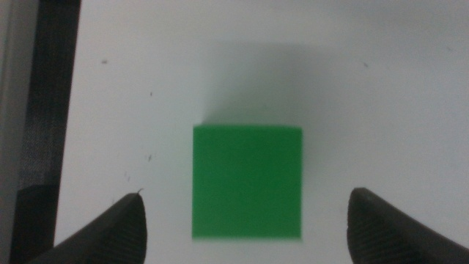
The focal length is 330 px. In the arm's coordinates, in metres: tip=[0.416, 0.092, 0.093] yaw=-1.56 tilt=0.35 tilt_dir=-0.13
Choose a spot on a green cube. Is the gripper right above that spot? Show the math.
Green cube: pixel (246, 187)
Going straight down, the gripper lands at: (242, 194)
Offset right in the picture ≈ 0.002 m
Offset up in the picture ≈ 0.003 m
Picture right, in the arm's axes = (cos(yaw), sin(yaw)) = (cos(-1.56), sin(-1.56)) = (0.011, -1.000)
Picture up, in the arm's axes = (-sin(yaw), cos(yaw)) = (1.000, 0.011)
Move = offset right · picture right + offset up · picture up = 0.002 · (0.011, -1.000) + 0.003 · (1.000, 0.011) = (0.003, -0.002) m
New position = tip + move = (0.416, 0.092) + (0.003, -0.002) = (0.419, 0.090) m
Length of the move = √(0.003² + (-0.002)²) = 0.004 m
Lined up (within 0.02 m)? 0.004 < 0.02, so yes
